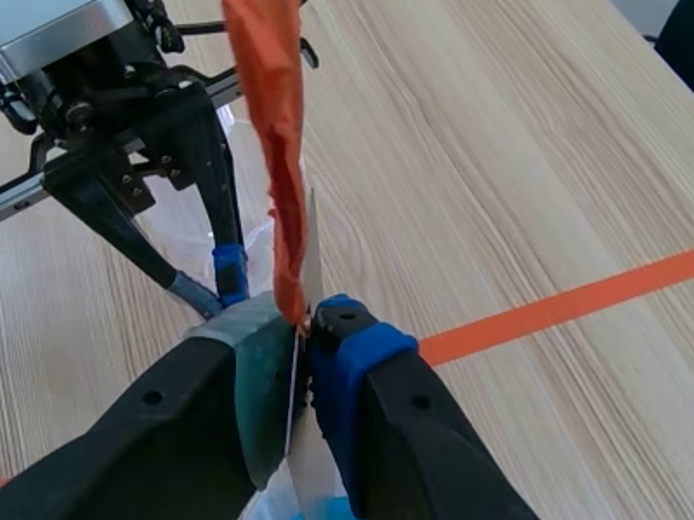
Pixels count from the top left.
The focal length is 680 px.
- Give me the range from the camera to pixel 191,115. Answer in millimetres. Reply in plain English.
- The depth of pixel 191,115 is 273 mm.
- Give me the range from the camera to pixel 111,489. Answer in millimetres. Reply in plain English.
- The depth of pixel 111,489 is 71 mm.
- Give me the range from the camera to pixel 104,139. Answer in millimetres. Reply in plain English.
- The depth of pixel 104,139 is 271 mm.
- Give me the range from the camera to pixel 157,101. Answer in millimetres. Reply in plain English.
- The depth of pixel 157,101 is 273 mm.
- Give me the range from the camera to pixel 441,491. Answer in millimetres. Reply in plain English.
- The depth of pixel 441,491 is 70 mm.
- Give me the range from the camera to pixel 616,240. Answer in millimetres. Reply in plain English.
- The depth of pixel 616,240 is 465 mm.
